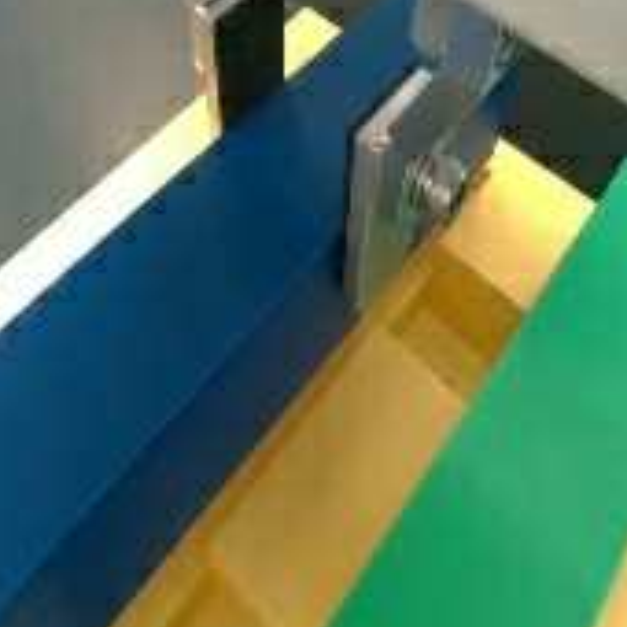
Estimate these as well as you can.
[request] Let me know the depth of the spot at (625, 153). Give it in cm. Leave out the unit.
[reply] 25.5
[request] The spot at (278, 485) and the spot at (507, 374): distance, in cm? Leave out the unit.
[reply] 6.0
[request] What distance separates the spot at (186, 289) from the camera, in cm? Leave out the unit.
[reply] 12.8
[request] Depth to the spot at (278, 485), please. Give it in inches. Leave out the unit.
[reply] 5.9
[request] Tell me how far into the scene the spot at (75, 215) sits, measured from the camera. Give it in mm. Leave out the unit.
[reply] 188
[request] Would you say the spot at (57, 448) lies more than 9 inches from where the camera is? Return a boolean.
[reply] False
